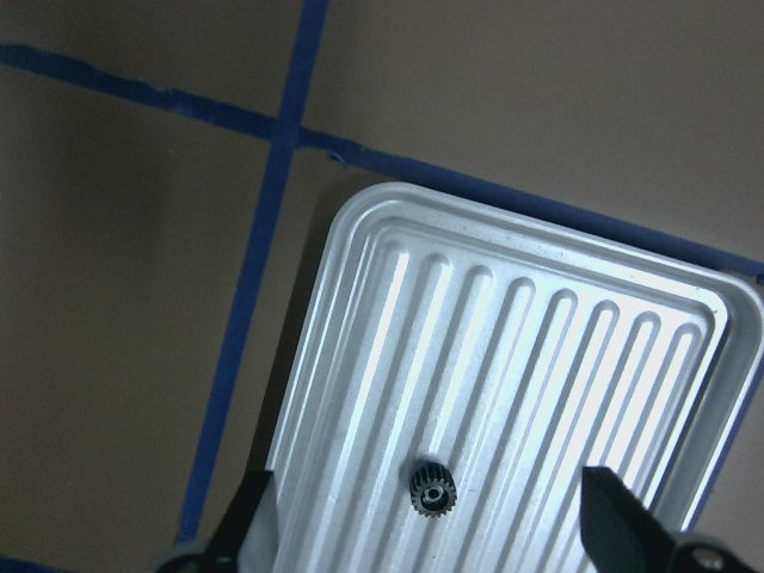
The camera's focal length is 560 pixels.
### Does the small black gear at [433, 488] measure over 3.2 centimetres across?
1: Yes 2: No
2

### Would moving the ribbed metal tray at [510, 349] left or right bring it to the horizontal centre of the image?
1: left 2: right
1

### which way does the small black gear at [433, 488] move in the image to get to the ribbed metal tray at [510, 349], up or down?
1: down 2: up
2

